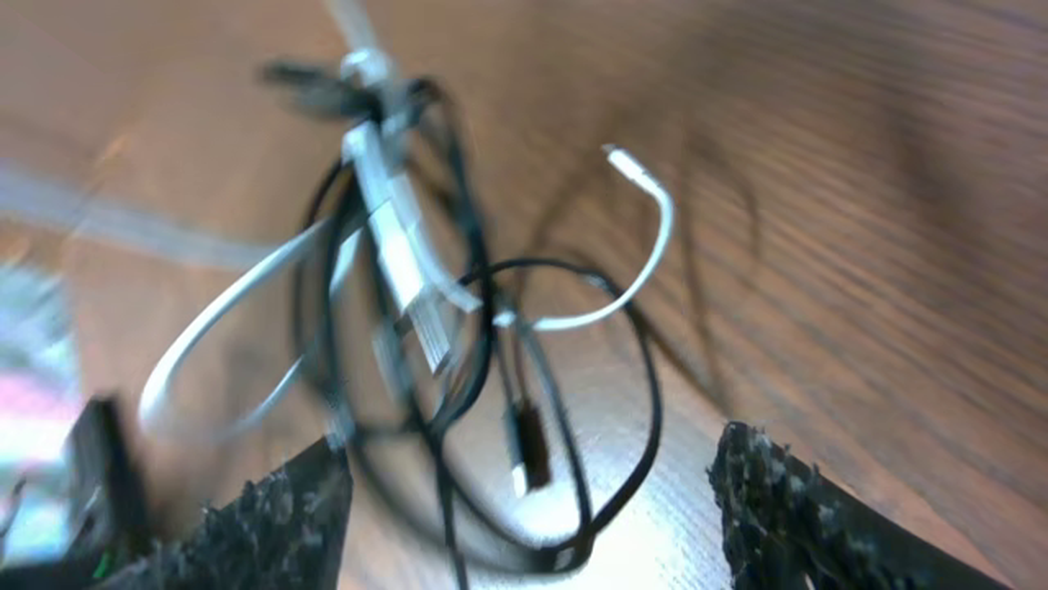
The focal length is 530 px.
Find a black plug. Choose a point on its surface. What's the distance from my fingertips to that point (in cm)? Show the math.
Where the fingertips would meet: pixel (518, 488), depth ≈ 9.5 cm
Black plug: pixel (529, 449), depth ≈ 27.2 cm
Forward = object depth − fingertip depth = 27.2 − 9.5 = 17.7 cm
Right of the fingertips ≈ 0.6 cm
Down from the fingertips ≈ 4.6 cm
Distance = √(forward² + right² + down²) = √(17.7² + 0.6² + 4.6²) = 18.3 cm
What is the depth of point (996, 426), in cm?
17.7
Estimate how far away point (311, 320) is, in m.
0.40
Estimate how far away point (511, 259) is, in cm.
30.7
